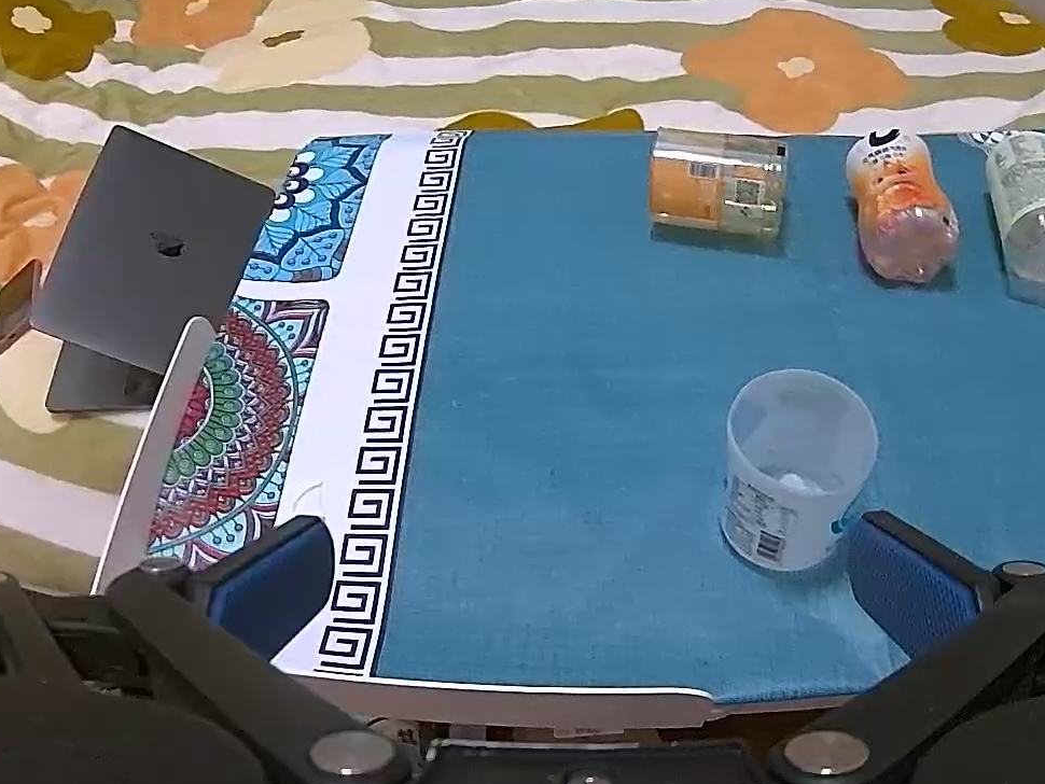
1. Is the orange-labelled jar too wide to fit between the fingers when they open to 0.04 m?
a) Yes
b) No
a) Yes
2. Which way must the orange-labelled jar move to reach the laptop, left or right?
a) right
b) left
b) left
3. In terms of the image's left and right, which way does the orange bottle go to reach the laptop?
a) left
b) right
a) left
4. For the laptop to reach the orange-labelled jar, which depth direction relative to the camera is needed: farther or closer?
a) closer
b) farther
a) closer
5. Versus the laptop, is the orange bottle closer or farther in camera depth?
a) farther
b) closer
b) closer
